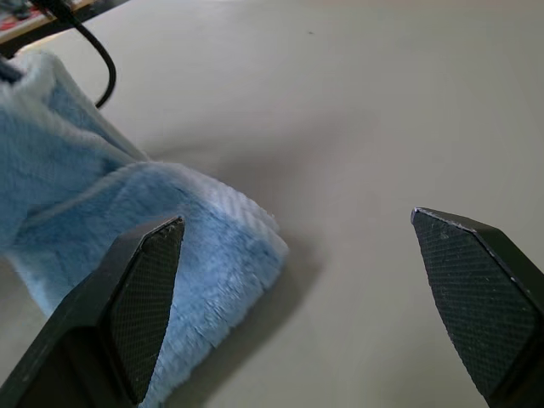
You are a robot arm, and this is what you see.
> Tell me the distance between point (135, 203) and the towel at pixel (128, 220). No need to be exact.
1 centimeter.
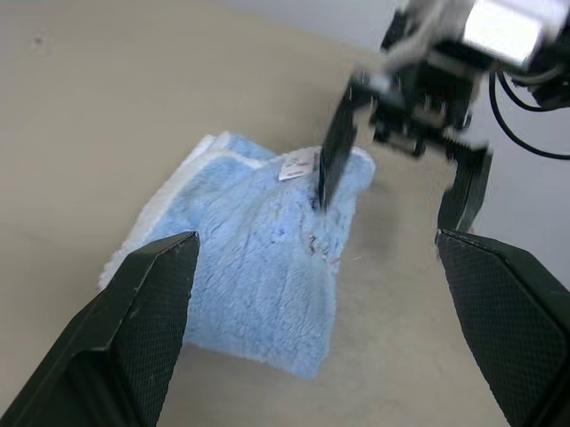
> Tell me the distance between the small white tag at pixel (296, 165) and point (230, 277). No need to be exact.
9 centimeters.
